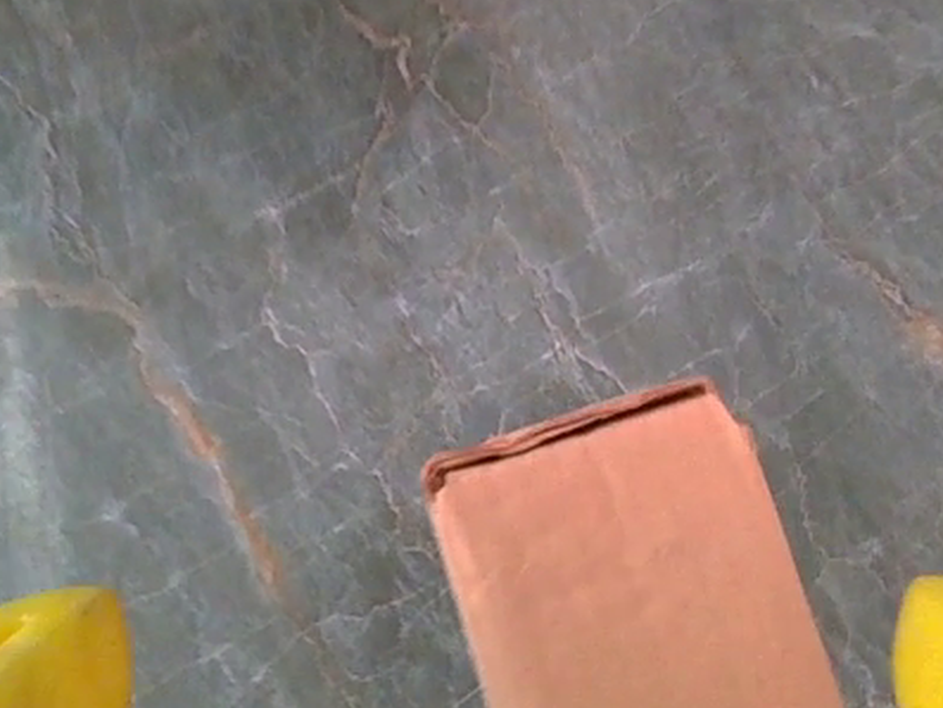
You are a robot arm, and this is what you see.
Lining up the fingers on the box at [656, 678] means moving them 0.7 in right and 0.8 in down.
The forward offset of the box from the gripper's fingertips along the tool axis is 0.4 in.
